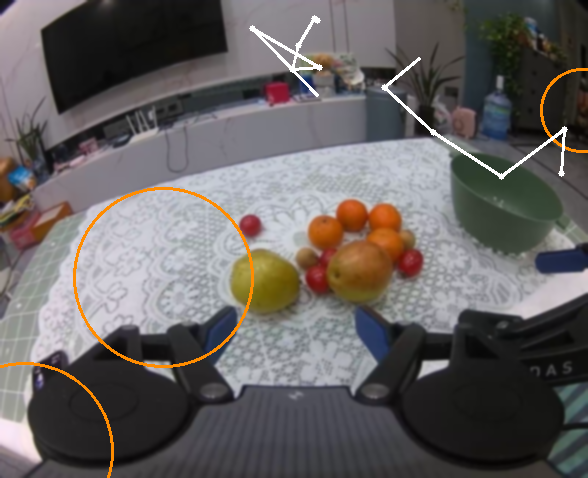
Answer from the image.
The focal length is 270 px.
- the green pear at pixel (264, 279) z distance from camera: 0.8 feet
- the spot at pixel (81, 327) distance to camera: 0.9 feet
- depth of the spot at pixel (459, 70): 5.6 feet
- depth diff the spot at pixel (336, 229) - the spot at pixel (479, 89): -4.9 feet
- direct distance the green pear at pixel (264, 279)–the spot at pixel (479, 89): 9.1 feet
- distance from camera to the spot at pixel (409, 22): 4.6 feet
